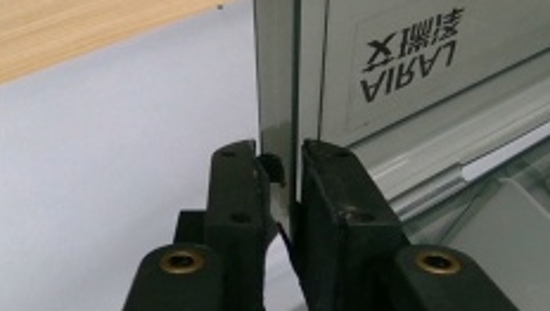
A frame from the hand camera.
- Report the depth value at the spot at pixel (110, 110).
- Looks like 17.6 cm.
- Report the depth value at the spot at pixel (88, 224).
- Looks like 14.9 cm.
- Report the depth value at the spot at pixel (126, 164).
- Looks like 16.3 cm.
- Report the depth value at the spot at pixel (86, 138).
- Looks like 16.8 cm.
- Report the depth value at the spot at pixel (55, 302).
- Looks like 13.4 cm.
- Report the depth value at the spot at pixel (197, 51).
- Looks like 19.6 cm.
